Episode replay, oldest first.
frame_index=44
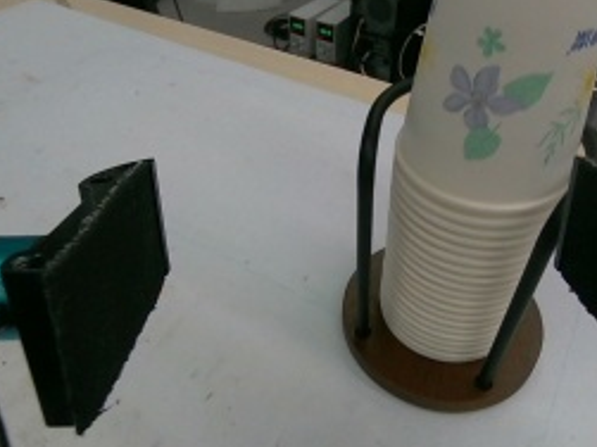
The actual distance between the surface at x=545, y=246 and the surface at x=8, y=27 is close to 61.3 cm.
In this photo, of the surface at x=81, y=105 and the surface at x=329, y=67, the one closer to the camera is the surface at x=81, y=105.
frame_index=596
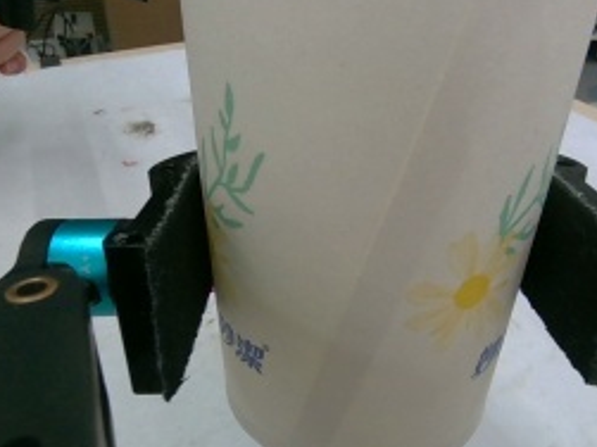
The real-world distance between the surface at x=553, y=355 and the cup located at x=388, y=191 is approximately 19.7 cm.
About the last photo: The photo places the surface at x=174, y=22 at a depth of 177.1 cm.
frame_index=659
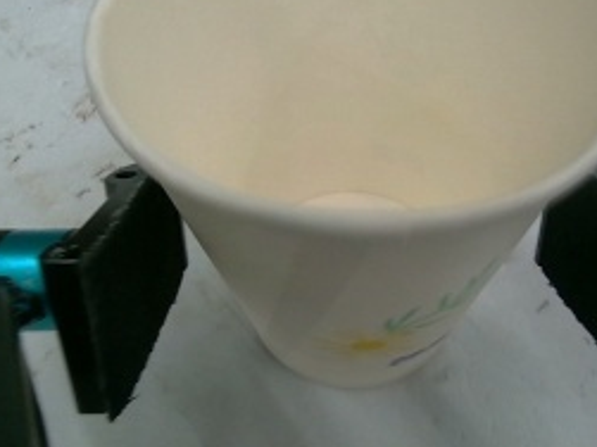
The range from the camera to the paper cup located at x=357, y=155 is 12.1 cm.
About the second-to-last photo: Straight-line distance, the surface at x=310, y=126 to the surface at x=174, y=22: 188.4 cm.
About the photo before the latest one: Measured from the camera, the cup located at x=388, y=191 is 6.6 cm away.
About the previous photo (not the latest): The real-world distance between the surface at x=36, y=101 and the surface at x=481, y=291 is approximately 46.0 cm.
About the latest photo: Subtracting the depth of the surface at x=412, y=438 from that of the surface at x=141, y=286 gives -3.0 cm.
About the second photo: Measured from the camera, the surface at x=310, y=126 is 6.4 cm away.
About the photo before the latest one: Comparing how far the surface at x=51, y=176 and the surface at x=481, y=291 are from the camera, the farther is the surface at x=51, y=176.
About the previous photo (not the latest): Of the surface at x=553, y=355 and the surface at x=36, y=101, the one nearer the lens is the surface at x=553, y=355.
